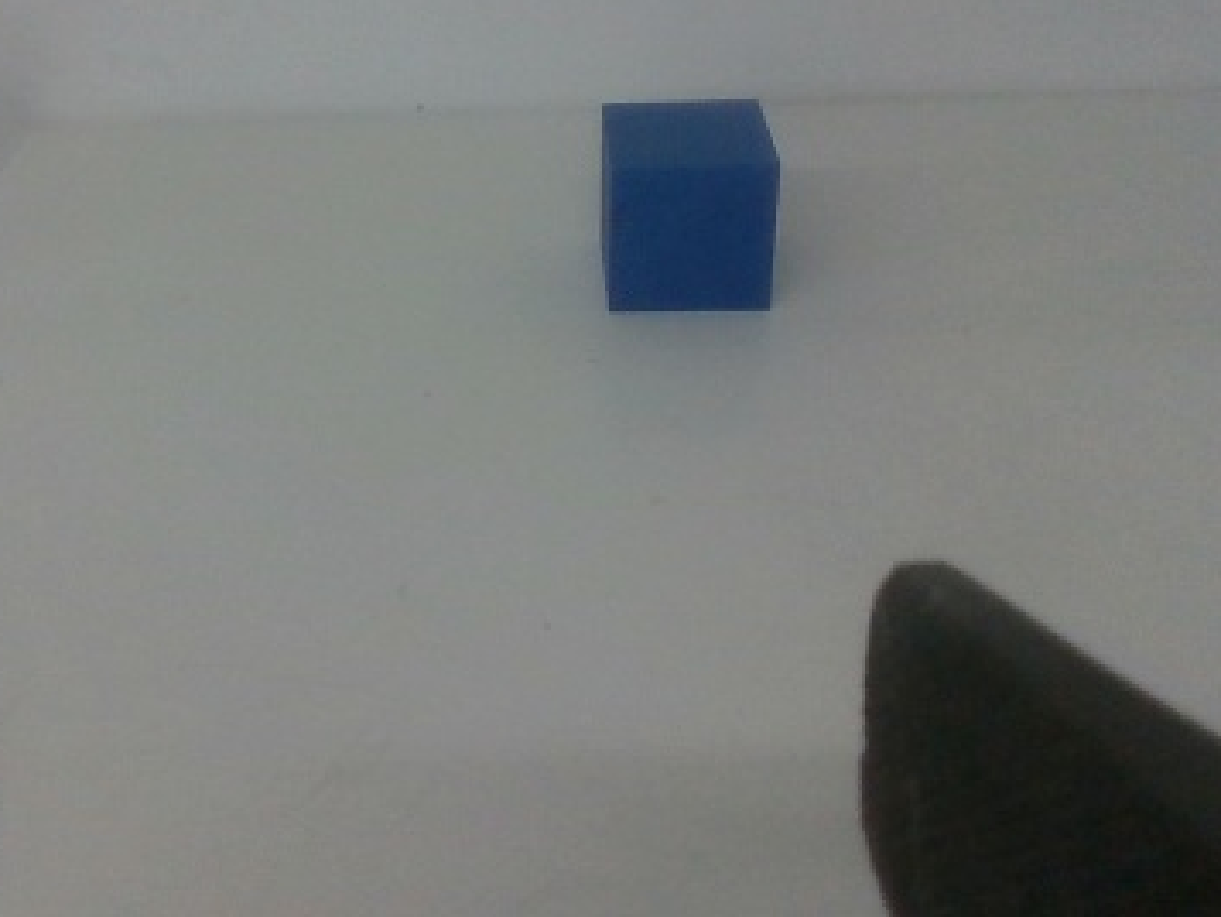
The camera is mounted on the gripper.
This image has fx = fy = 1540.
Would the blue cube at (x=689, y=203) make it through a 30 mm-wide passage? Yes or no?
No.
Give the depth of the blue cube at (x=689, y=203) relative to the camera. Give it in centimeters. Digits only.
45.5
